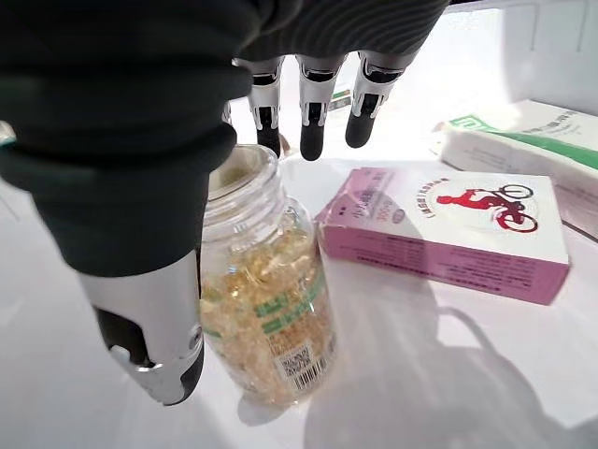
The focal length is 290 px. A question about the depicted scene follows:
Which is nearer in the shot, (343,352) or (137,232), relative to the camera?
(137,232)

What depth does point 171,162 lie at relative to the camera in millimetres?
49

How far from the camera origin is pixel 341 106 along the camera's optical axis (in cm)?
38.2

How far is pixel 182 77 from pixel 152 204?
0.022 m

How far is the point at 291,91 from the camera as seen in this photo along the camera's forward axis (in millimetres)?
385

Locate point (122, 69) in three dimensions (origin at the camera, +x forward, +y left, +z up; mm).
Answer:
(40, 24, 22)

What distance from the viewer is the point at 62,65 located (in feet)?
0.126

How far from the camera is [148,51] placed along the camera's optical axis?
0.133 feet

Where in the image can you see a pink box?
[449,229]

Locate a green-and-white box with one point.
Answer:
[532,140]

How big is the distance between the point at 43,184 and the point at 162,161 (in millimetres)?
18

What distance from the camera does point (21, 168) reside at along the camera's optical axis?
0.147 ft

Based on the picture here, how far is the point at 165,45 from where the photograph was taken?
0.041 m

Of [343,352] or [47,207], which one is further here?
[343,352]

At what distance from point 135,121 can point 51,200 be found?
1.9 centimetres

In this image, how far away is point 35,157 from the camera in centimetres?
4.5

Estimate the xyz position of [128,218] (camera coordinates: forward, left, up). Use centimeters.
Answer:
(4.9, 2.8, 0.2)

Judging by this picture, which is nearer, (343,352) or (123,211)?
(123,211)
